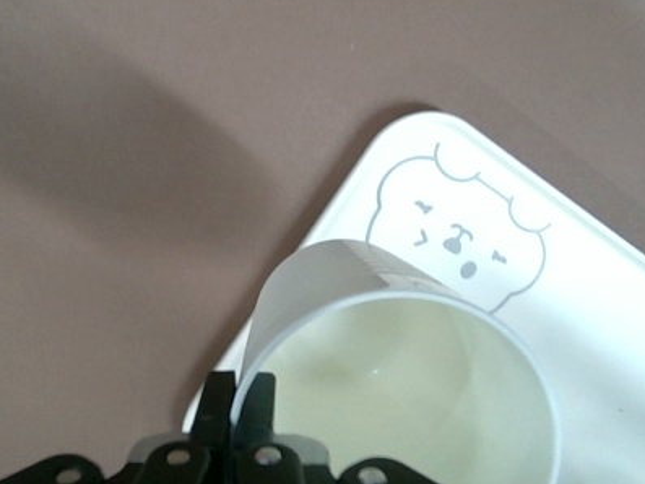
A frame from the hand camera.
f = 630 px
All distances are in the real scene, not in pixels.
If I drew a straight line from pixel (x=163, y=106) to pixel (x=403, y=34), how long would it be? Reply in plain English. Best guess: 11.7 centimeters.
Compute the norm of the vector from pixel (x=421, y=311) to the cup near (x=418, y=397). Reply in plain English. Straight line: 2.8 centimeters.
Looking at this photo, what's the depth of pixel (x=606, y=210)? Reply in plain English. I'd say 33.6 centimeters.
